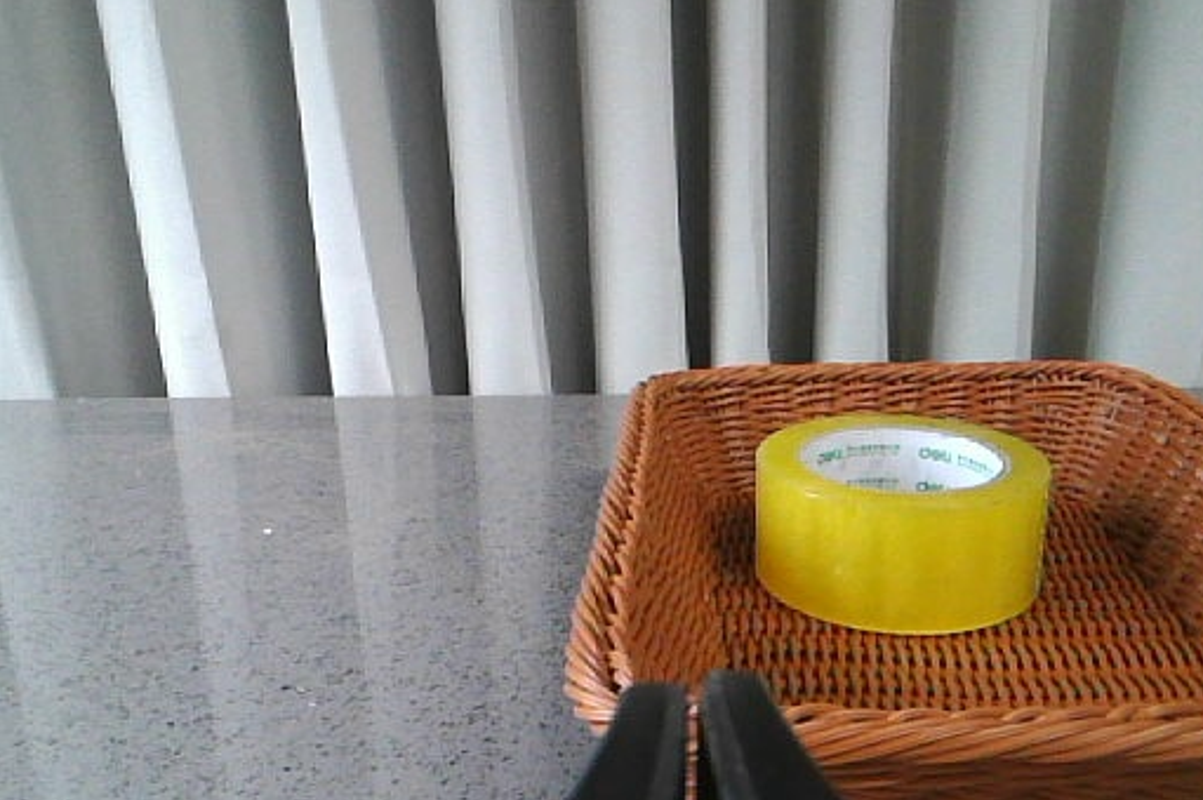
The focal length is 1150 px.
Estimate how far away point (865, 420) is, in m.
0.492
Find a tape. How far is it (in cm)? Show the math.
Pixel: (902, 523)
Endpoints: (756, 523), (1044, 523)
Span in pixels = 1044 - 756 = 288 px
Real span ≈ 10.6 cm
Distance = focal length · real span / span in pixels = 1150 · 10.6 / 288 = 42.3 cm
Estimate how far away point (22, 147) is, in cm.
74.1
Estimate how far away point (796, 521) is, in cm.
42.2
